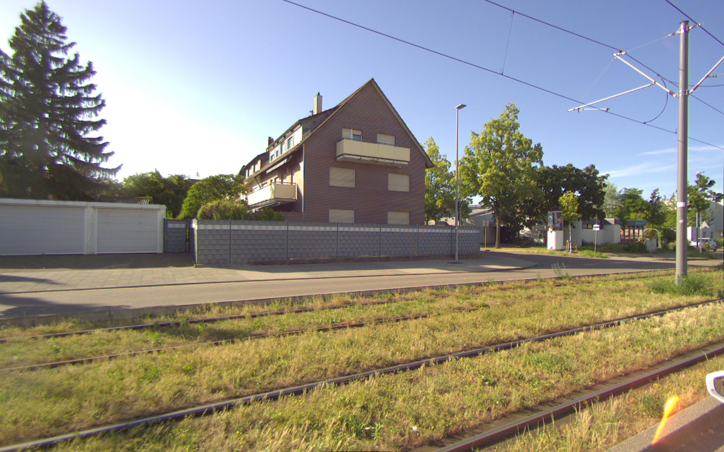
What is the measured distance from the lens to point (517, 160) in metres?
41.9

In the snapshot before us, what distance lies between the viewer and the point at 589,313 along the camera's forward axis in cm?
692

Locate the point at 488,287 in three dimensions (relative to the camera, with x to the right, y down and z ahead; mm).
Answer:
(3475, 1598, 10447)

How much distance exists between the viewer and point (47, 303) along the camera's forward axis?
24.9ft

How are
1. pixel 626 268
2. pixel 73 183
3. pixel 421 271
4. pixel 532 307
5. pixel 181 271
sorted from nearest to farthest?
pixel 532 307, pixel 181 271, pixel 421 271, pixel 626 268, pixel 73 183

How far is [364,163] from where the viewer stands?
26319 mm

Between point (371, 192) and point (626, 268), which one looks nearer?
point (626, 268)

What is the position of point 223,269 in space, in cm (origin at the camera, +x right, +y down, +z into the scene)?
(-527, 148, 1382)

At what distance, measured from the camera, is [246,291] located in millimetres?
9410

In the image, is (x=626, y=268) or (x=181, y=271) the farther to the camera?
(x=626, y=268)

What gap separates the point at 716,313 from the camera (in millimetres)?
7103

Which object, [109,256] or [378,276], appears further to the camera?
[109,256]

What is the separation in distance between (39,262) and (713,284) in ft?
76.1

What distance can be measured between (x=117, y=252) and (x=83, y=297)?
10120mm

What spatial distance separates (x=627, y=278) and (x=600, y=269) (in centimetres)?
480

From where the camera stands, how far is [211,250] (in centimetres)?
1545

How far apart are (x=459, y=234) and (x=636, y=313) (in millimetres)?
15308

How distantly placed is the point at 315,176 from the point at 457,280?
587 inches

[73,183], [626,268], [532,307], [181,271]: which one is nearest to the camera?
[532,307]

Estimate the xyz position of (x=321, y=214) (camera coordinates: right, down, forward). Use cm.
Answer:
(-289, -94, 2484)

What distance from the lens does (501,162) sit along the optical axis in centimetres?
3669

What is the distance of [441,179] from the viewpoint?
47198 millimetres

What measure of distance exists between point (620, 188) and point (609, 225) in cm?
2174
